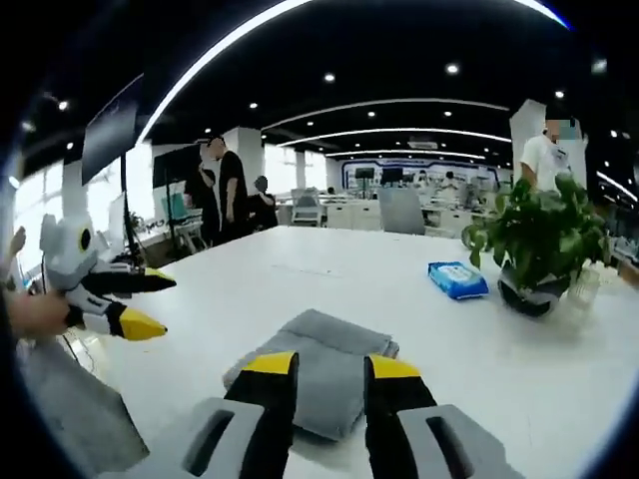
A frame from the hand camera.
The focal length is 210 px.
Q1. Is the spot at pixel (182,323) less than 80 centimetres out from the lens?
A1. Yep

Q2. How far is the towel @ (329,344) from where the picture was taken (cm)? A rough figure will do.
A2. 27 centimetres

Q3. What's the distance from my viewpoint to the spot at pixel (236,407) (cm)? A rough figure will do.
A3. 6 centimetres

